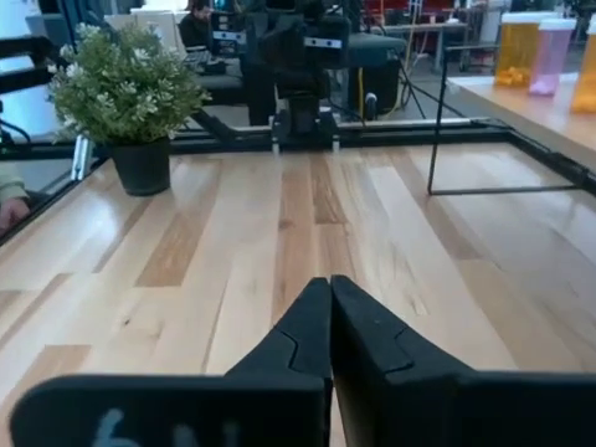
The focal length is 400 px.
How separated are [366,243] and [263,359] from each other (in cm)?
37.9

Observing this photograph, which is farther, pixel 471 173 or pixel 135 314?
pixel 471 173

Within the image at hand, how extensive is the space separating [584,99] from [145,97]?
1.426 ft

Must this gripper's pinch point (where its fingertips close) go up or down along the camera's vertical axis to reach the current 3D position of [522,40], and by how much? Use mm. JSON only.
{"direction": "up", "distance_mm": 195}

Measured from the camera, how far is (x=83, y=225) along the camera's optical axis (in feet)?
1.612

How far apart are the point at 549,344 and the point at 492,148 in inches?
18.84

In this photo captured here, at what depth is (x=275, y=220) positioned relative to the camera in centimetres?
48.9

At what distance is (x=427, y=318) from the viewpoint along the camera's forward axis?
32.6 cm

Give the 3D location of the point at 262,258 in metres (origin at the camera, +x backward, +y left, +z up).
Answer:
(-0.413, 0.037, -0.036)

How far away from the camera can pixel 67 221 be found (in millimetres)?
503

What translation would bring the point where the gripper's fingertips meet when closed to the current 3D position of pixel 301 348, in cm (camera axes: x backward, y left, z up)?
(4.3, 0.8, -0.2)

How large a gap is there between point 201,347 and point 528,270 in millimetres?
305

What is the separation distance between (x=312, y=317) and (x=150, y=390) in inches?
1.87

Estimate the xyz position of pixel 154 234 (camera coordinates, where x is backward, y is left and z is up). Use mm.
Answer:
(-466, 168, -12)

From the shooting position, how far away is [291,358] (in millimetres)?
63

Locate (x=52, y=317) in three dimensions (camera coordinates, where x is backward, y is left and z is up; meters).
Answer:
(-0.340, 0.212, -0.081)

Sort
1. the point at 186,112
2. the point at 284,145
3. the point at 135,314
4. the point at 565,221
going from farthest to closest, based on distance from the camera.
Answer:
the point at 284,145, the point at 186,112, the point at 565,221, the point at 135,314

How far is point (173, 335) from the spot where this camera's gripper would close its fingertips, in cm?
24.4

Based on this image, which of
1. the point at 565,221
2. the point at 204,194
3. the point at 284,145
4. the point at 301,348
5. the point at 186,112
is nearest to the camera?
the point at 301,348

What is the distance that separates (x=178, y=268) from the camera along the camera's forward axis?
1.316 ft

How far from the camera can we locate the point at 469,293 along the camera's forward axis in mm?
352

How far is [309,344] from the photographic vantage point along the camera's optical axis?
6.8cm

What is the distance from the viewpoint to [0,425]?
24.8cm

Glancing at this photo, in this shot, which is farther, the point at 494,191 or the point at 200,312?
the point at 494,191

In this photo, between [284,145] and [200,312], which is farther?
[284,145]

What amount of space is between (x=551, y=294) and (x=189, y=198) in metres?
0.434

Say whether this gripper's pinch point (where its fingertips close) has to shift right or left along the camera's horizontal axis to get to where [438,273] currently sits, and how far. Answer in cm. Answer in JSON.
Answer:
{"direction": "right", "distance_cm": 12.4}
